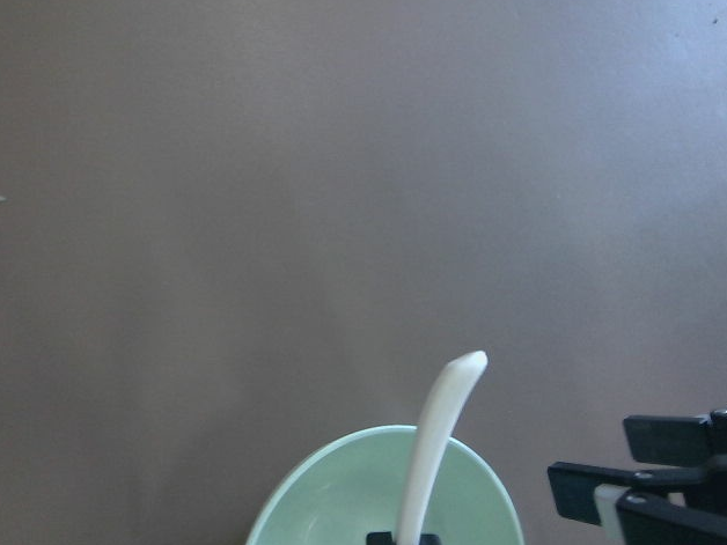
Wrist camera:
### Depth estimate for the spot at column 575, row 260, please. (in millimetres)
The camera is 360 mm from the spot at column 575, row 260.

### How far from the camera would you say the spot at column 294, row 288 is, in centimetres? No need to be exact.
Roughly 29 cm.

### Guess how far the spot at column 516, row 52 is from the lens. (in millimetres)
Roughly 379 mm from the viewpoint.

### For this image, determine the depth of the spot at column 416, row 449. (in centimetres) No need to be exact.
Roughly 16 cm.

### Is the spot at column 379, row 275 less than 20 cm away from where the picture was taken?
no

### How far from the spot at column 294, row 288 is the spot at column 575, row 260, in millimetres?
Roughly 192 mm in a straight line.

